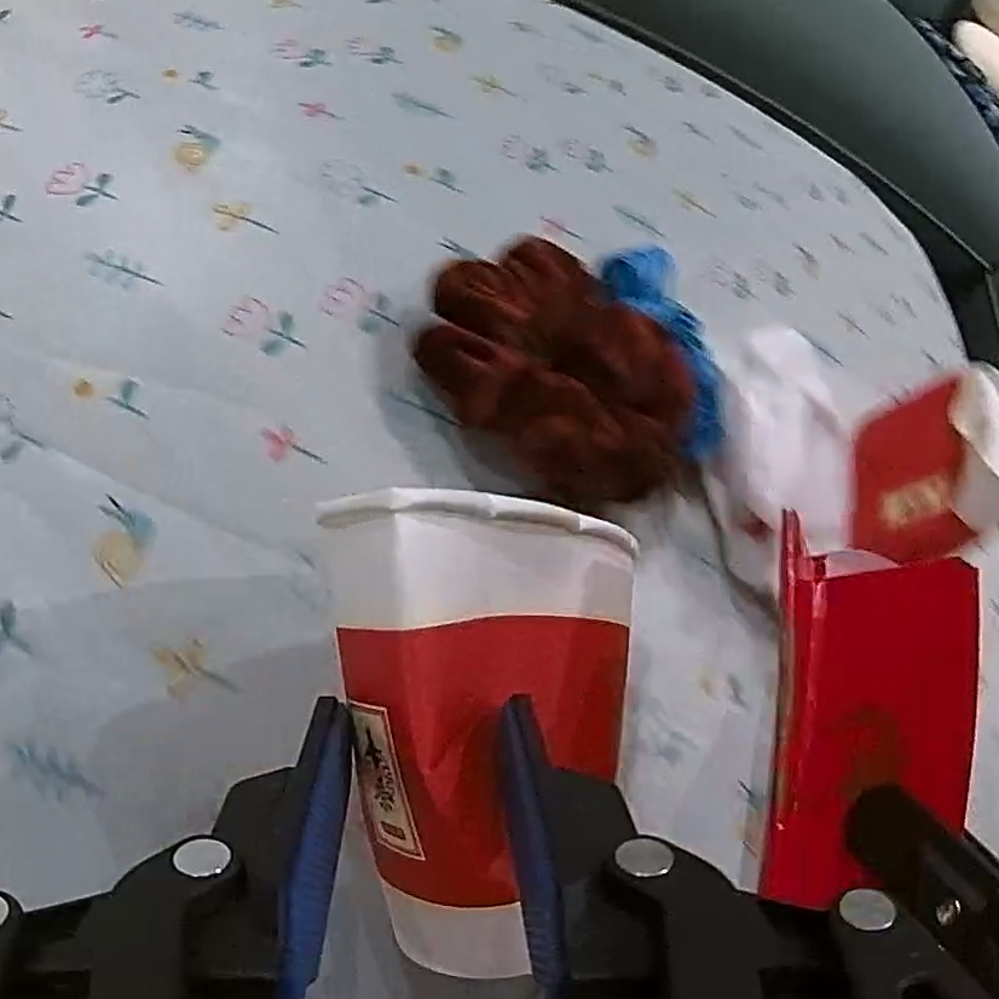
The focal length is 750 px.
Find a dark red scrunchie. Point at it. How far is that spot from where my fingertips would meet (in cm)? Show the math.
Where the fingertips would meet: at (421, 716), depth: about 13.1 cm
Dark red scrunchie: at (583, 383), depth: about 19.9 cm
Forward = object depth - fingertip depth = 19.9 - 13.1 = 6.8 cm
Right of the fingertips: about 4.4 cm
Down from the fingertips: about -7.3 cm
Distance = sqrt(forward^2 + right^2 + down^2) = sqrt(6.8^2 + 4.4^2 + (-7.3)^2) = 10.9 cm
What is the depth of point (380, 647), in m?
0.11
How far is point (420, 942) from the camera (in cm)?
11.5
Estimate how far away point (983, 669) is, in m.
0.26
